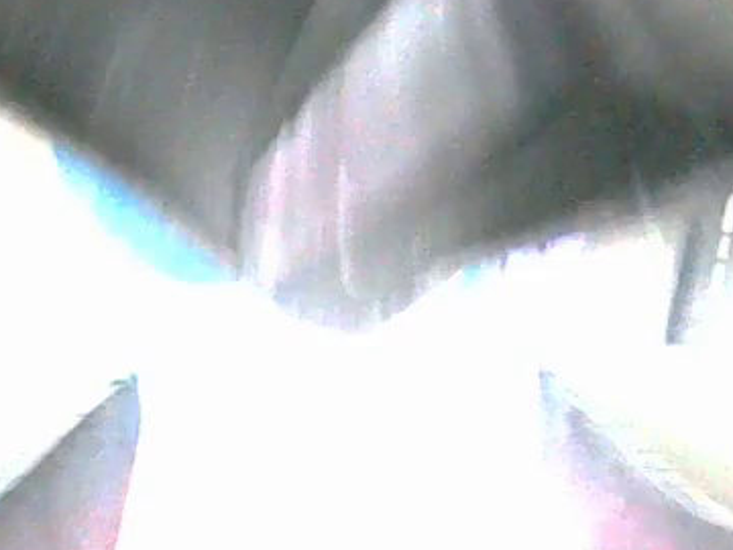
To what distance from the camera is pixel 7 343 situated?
17.96 inches

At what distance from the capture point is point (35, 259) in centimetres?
44.9

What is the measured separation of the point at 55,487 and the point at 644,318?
0.257 metres

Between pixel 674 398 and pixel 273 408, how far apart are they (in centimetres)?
16.6

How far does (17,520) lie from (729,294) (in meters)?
0.274

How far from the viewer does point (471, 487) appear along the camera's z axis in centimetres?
33.2

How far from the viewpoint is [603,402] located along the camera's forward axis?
0.122 meters

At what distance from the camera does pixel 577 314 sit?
1.065ft

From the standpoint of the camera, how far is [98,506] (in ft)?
0.407

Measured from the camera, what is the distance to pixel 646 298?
0.314 m

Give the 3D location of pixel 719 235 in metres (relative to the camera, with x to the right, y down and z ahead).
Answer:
(0.132, -0.015, 0.303)

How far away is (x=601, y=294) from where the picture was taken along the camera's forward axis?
12.68 inches

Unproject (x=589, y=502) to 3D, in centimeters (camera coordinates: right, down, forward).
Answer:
(3.2, 3.3, 11.7)

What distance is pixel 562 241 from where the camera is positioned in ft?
0.215

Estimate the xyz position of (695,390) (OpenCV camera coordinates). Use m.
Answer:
(0.125, 0.044, 0.307)
